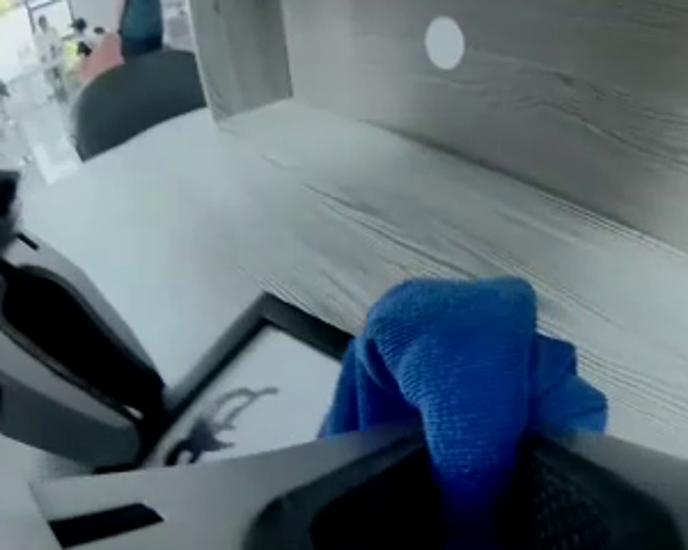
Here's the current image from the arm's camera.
Q: From the camera's point of view, is pixel [377, 90] more than 200 mm away? Answer yes or no.
A: Yes
Q: Compute the depth of the grey wood-grain desk near [317, 216] in camera coordinates.
A: Around 293 mm
Q: Which object lies further away from the lens, pixel [230, 324] or pixel [166, 101]?
A: Pixel [166, 101]
Q: What is the Euclidean distance between the grey wood-grain desk near [317, 216] and pixel [303, 244]?
A: Around 33 mm
Q: Compute the depth of pixel [666, 354] in camera coordinates.
A: Around 141 mm
Q: How long would a straight line from pixel [352, 163] to pixel [666, 354] be?
A: Around 321 mm
Q: Judge whether pixel [602, 230] lies more than 170 mm away from the camera. Answer yes or no.
A: Yes
